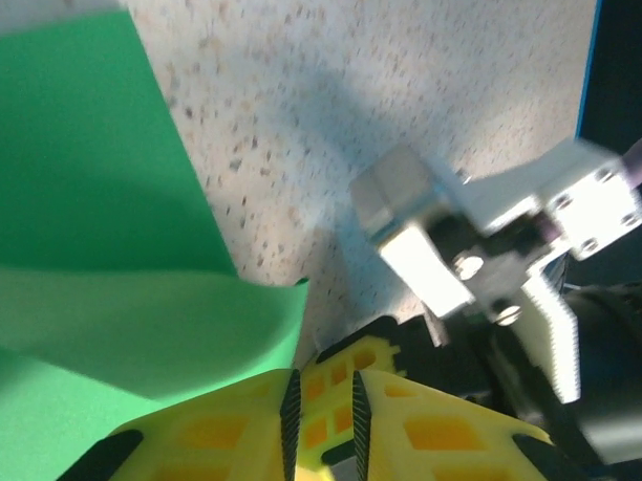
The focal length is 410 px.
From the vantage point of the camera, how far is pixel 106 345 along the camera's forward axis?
10.1cm

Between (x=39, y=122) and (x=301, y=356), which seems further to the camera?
(x=301, y=356)

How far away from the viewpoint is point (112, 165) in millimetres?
97

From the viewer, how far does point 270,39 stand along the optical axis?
12.4cm

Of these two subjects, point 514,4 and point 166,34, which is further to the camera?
point 514,4

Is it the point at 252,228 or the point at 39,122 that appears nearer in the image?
the point at 39,122

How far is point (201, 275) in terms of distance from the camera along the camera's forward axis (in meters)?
0.122

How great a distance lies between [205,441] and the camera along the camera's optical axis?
0.220 feet

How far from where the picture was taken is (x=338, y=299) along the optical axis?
181mm

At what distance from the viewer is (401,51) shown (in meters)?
0.178

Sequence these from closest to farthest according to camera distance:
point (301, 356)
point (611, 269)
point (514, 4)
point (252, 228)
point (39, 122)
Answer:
point (39, 122) < point (252, 228) < point (301, 356) < point (514, 4) < point (611, 269)

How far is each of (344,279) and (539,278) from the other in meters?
0.092

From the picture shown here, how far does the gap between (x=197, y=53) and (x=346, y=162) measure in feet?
0.243

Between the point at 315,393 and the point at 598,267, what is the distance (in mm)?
577

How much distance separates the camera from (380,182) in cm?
12.0

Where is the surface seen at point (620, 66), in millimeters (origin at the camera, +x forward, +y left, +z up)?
(486, -360, 209)

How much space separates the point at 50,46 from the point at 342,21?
9.8cm

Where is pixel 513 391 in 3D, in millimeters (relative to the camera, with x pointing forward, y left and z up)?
(125, -59, -47)

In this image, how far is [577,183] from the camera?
8.6 centimetres

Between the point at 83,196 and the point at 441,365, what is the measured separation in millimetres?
115

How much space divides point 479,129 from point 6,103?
9.75 inches

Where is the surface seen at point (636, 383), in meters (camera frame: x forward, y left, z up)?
(0.126, -0.098, -0.044)

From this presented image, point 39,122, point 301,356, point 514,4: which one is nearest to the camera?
point 39,122
